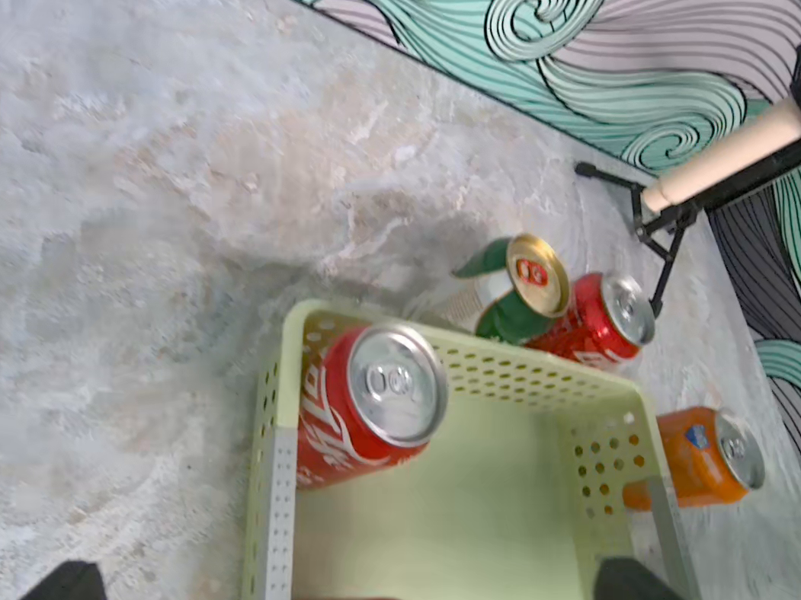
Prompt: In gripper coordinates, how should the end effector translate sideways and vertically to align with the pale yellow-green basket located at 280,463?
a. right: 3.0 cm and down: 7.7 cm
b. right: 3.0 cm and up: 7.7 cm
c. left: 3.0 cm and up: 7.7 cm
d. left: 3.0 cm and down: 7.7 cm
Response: d. left: 3.0 cm and down: 7.7 cm

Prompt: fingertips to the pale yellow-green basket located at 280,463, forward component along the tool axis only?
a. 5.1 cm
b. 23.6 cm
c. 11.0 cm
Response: c. 11.0 cm

